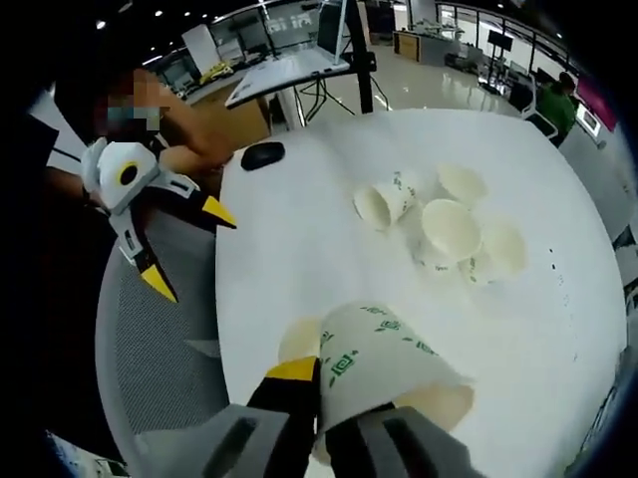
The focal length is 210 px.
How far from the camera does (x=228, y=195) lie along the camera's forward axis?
15.26 inches

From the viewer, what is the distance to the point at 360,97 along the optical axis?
46.8cm

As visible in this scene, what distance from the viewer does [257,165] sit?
15.62 inches

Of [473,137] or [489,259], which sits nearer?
[489,259]

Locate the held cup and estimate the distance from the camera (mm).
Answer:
(384, 363), 63 mm

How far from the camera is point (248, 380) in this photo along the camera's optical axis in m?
0.237

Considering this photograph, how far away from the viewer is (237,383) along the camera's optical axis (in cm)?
23.7

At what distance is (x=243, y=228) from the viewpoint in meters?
0.342

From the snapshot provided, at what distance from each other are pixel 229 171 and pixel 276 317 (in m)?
0.349

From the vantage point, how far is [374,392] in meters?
0.051

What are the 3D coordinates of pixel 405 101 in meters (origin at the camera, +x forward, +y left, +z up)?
(1.753, -0.964, 1.752)

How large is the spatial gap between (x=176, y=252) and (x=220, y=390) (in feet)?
0.812

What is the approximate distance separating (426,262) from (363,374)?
0.198 m

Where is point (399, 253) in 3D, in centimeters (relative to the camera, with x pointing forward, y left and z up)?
(27.6, -10.9, 0.3)

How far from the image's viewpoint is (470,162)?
324mm

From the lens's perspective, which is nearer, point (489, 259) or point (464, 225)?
point (489, 259)

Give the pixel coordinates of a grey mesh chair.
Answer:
(150, 339)

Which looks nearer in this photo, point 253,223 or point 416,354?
point 416,354

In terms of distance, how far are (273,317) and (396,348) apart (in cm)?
22.3
